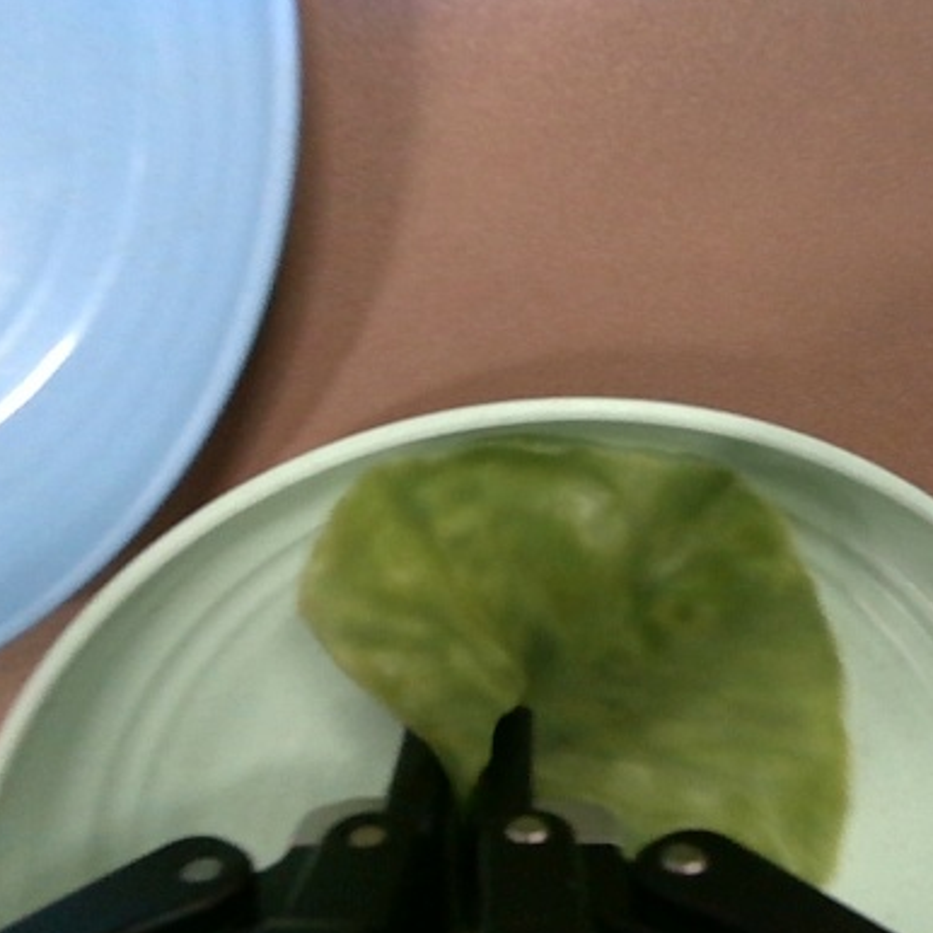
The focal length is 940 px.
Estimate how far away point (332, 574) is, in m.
0.15
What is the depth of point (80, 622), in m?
0.14
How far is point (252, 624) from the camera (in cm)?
15.3
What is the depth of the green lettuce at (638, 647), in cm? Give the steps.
Real size ≈ 9.2 cm
Opposite edges: (301, 585), (842, 686)
Size in the image = √((842 - 301)² + (686 - 585)²) = 550 px
Depth = focal length · real size / size in the image = 940 · 9.2 / 550 = 15.7 cm
